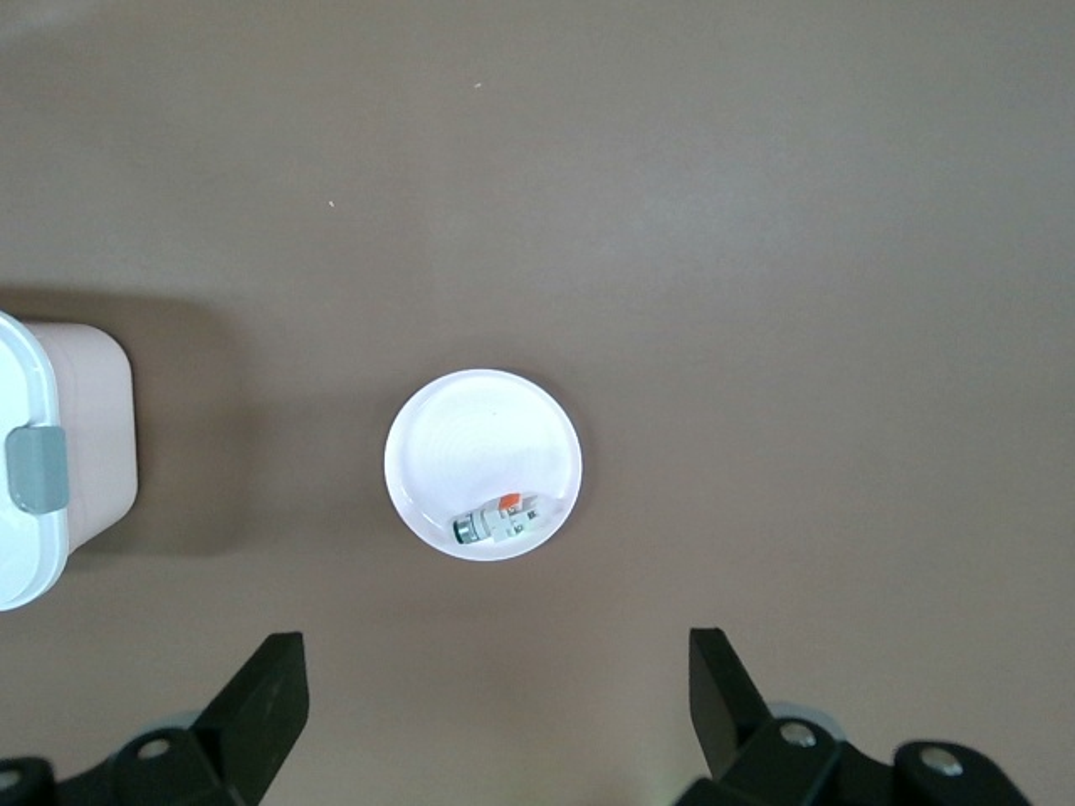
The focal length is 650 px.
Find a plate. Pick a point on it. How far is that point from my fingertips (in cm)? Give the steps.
Where the fingertips would meet: pixel (498, 642), depth ≈ 16.4 cm
Plate: pixel (482, 435), depth ≈ 61.6 cm
Ahead = object depth − fingertip depth = 61.6 − 16.4 = 45.2 cm
Right of the fingertips ≈ -4.5 cm
Down from the fingertips ≈ -3.1 cm
Straight-line distance = √(ahead² + right² + down²) = √(45.2² + (-4.5)² + (-3.1)²) = 45.5 cm
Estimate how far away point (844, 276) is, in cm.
58.5
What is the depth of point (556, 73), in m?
0.563
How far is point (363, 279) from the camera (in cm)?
59.9
